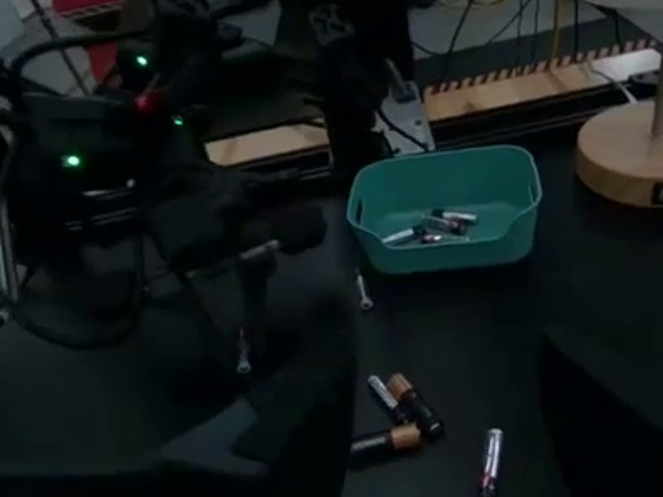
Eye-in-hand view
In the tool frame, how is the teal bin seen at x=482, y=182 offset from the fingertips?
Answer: right by 73 mm / down by 57 mm / forward by 393 mm
